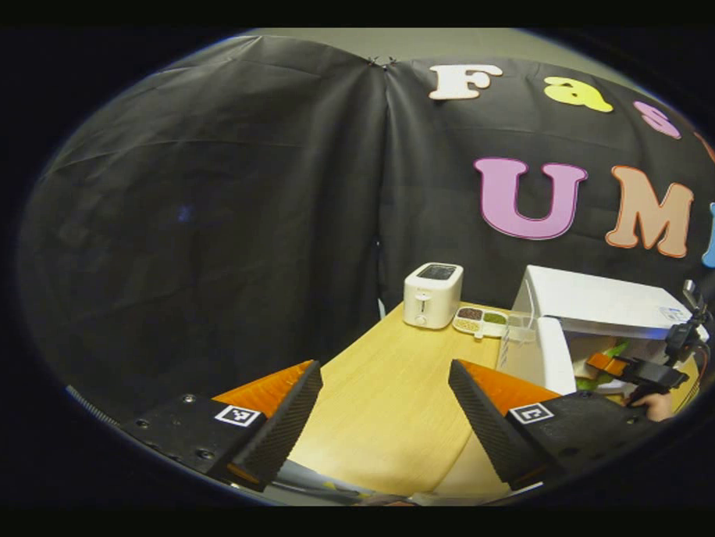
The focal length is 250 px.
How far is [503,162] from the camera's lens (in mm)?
545

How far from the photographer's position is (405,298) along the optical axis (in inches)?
24.20

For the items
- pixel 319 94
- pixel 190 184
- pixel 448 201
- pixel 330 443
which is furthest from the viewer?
pixel 448 201

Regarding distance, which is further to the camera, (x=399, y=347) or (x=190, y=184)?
(x=399, y=347)

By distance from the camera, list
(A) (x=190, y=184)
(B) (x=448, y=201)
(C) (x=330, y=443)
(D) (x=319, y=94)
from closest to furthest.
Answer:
(C) (x=330, y=443), (A) (x=190, y=184), (D) (x=319, y=94), (B) (x=448, y=201)

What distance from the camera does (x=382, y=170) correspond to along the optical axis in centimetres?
77.0

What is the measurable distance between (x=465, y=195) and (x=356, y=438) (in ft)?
2.361

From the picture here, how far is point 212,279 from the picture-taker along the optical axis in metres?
0.479

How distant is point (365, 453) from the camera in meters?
0.276

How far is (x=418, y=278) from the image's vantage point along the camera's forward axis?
0.610 meters

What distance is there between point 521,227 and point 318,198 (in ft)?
1.849

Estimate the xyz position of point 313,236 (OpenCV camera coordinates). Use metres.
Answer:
(-0.118, -0.096, 0.652)

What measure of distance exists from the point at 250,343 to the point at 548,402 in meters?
0.641

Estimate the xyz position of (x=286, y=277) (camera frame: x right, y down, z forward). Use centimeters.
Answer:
(-18.4, 2.5, 62.0)

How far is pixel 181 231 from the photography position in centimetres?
40.6

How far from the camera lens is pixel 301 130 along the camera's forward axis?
1.752ft

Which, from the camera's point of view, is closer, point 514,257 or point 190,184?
point 190,184

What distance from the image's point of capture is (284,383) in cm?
10.9

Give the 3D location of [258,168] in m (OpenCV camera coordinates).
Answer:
(-0.229, -0.254, 0.493)

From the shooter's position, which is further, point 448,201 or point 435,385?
point 448,201

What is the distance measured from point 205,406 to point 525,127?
809 millimetres

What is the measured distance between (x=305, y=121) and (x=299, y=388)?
2.163 feet

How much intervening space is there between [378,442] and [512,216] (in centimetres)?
68.4
